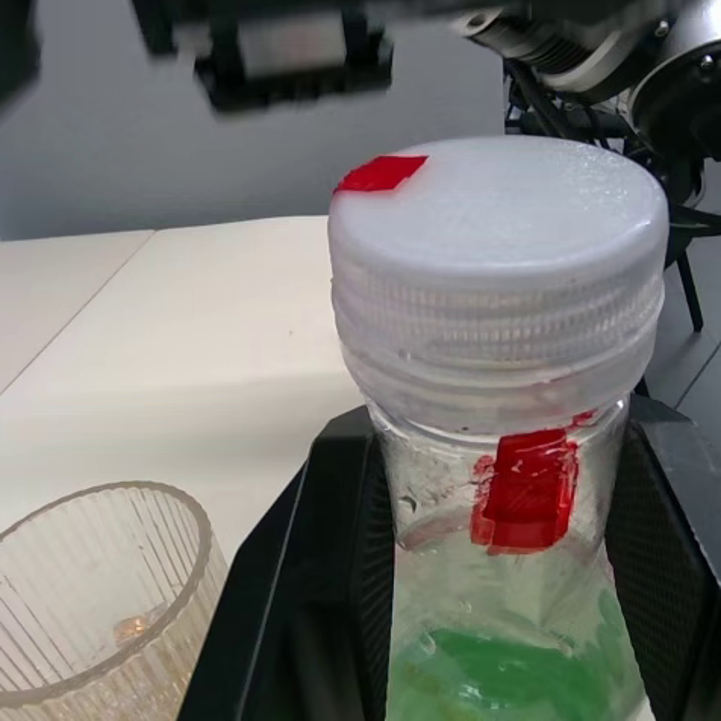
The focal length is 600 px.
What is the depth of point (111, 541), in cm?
18.8
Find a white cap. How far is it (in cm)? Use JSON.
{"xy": [497, 262], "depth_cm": 5.5}
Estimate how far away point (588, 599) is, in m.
0.09
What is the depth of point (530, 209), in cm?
6.3
